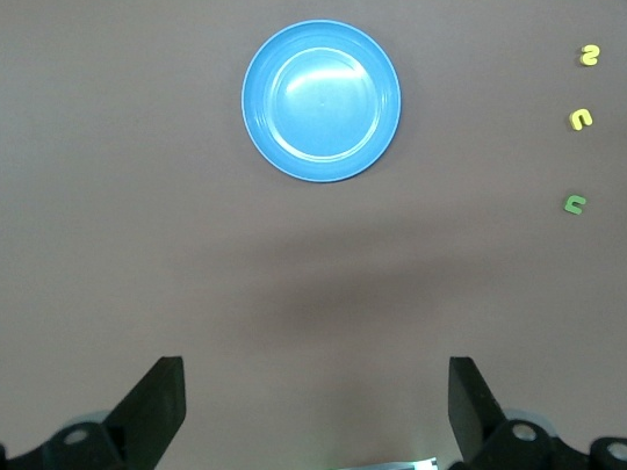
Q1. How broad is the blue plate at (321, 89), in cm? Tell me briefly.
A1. Around 19.5 cm across.

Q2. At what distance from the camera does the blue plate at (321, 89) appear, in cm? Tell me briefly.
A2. 57.2 cm or so.

